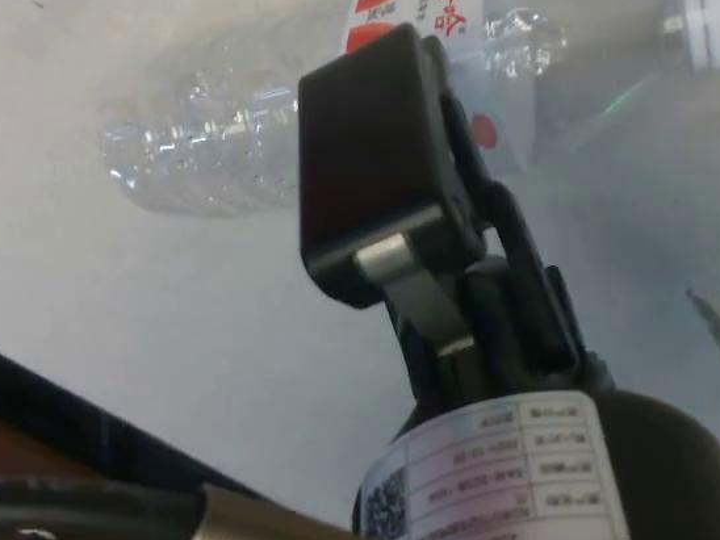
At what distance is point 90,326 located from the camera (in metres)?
0.50

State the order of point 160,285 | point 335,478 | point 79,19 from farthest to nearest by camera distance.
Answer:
point 335,478 → point 160,285 → point 79,19

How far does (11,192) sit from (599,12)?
317mm

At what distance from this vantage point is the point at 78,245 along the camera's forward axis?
0.44m

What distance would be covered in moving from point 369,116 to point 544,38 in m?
0.10

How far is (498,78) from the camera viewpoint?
0.796ft

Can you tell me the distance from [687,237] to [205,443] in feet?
1.21

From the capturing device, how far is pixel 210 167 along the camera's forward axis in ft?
0.97

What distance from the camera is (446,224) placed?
5.46 inches

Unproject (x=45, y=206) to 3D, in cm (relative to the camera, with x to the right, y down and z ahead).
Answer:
(-16.5, -3.3, 42.7)

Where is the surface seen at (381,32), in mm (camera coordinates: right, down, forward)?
(7, -76, 257)

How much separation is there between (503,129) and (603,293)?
15.1 centimetres

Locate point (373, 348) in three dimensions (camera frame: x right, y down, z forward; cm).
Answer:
(0.8, 4.4, 44.7)

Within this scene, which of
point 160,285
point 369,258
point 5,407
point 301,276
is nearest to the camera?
point 369,258

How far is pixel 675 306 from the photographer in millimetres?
370

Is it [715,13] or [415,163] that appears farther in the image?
[715,13]

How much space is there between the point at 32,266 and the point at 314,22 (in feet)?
0.87

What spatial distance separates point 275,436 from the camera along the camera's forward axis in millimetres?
543

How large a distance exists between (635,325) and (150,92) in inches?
9.64

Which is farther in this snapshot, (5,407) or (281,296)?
(5,407)

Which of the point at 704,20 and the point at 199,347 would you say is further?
the point at 199,347

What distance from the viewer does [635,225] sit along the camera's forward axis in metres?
0.34

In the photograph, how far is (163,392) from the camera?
1.757 feet
